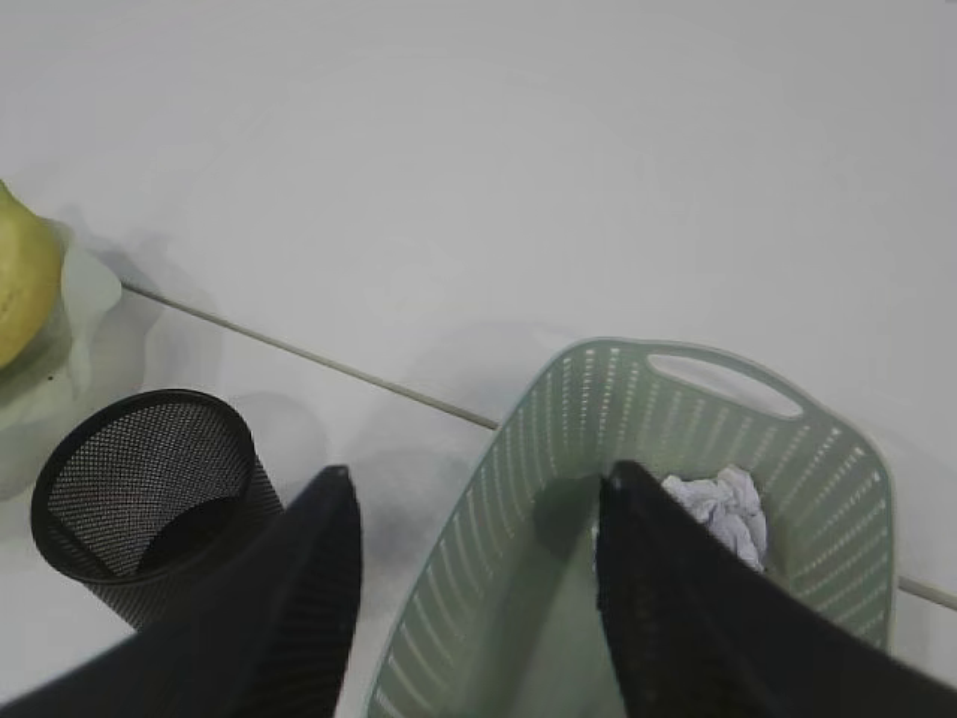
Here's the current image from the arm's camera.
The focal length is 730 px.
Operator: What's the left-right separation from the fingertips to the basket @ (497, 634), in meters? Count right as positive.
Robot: 0.012
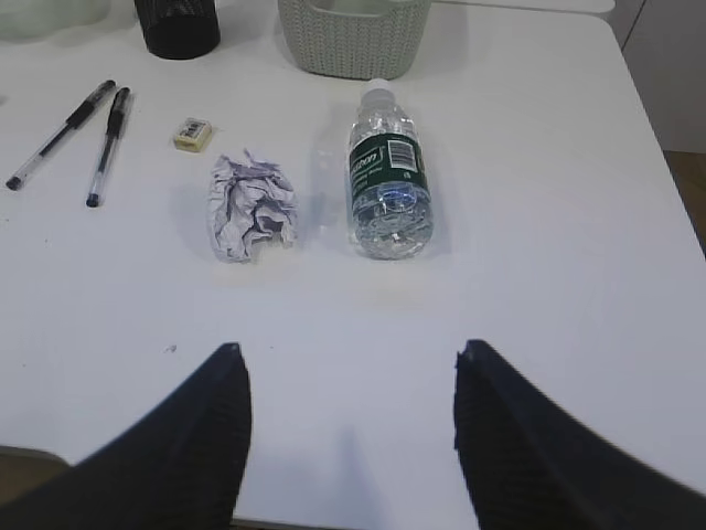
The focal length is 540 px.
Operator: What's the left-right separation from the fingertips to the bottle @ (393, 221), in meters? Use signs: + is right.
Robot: 0.035
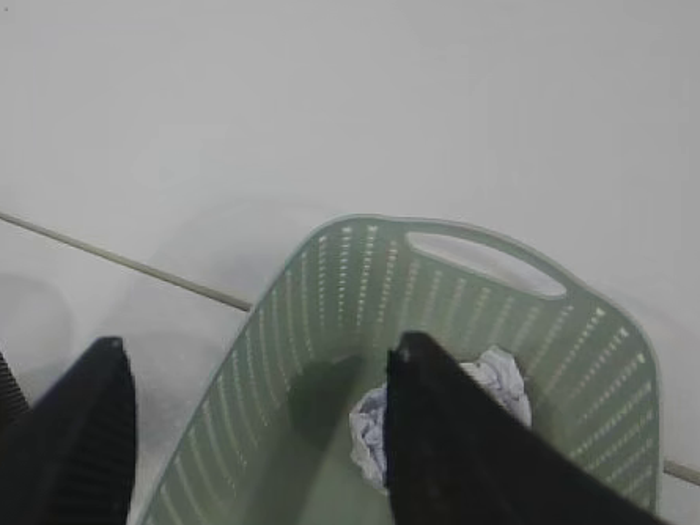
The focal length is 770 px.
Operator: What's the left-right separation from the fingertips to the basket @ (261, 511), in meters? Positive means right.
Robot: 0.005
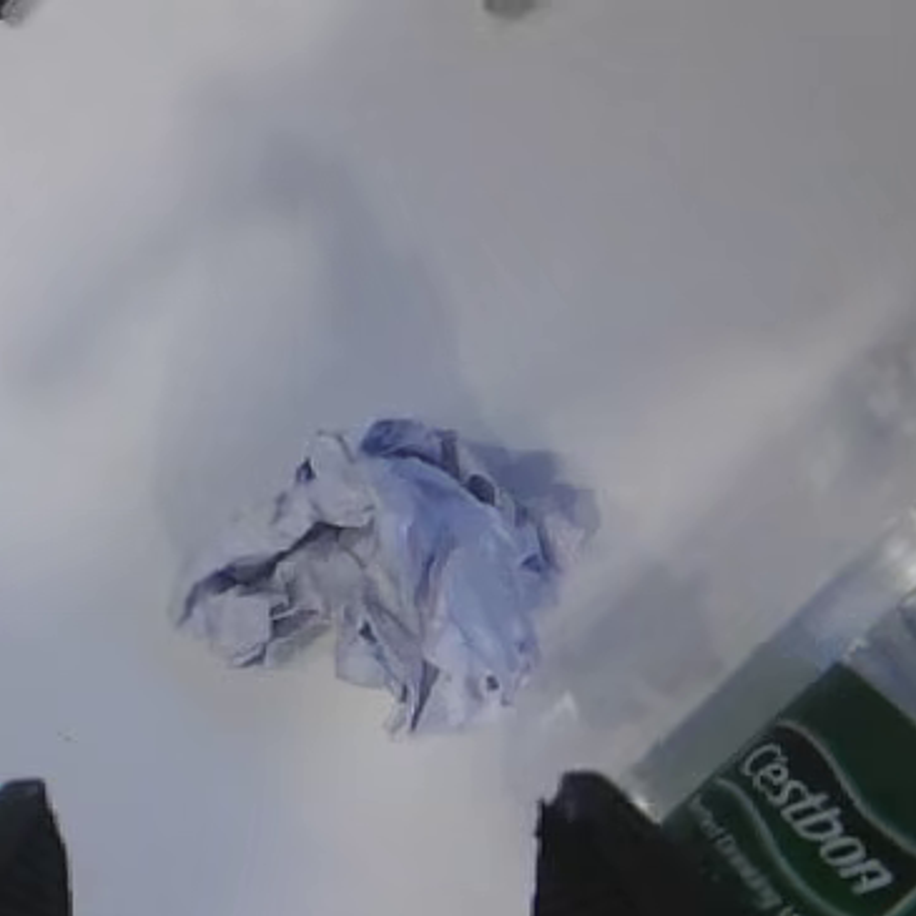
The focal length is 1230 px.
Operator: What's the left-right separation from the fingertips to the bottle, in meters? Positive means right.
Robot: 0.106
